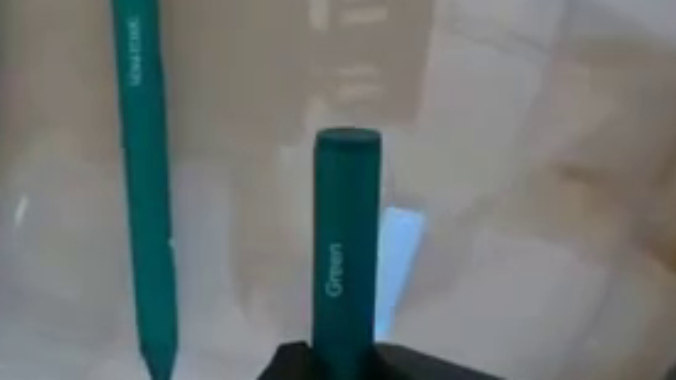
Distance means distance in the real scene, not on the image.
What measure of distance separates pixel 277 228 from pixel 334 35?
0.134 feet

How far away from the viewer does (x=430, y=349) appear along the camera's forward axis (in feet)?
0.616

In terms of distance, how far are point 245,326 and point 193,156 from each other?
0.041m

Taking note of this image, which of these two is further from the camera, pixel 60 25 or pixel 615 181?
pixel 615 181

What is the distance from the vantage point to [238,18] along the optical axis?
148mm

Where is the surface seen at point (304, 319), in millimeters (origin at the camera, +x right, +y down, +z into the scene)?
(-8, 29, 176)

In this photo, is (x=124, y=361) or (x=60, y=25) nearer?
(x=60, y=25)

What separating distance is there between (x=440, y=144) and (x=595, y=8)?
0.132 feet

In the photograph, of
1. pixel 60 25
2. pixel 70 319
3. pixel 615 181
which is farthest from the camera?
pixel 615 181

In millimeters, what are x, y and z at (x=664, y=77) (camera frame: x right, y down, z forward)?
(68, -23, 175)

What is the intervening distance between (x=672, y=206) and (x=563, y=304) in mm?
33

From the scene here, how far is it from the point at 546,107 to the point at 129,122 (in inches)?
3.36

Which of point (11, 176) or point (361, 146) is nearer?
point (361, 146)

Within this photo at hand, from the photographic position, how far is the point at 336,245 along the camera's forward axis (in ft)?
0.329

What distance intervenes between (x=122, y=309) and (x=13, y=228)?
0.028 meters

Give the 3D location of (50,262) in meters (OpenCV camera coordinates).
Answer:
(-0.058, 0.015, 0.156)

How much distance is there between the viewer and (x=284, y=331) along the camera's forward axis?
177 millimetres

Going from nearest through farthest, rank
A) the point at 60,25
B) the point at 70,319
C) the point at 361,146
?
1. the point at 361,146
2. the point at 60,25
3. the point at 70,319

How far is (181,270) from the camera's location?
6.50 inches

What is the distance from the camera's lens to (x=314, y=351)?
0.324ft

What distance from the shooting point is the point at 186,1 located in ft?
0.477

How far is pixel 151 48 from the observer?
142 millimetres

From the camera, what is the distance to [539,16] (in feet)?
0.537
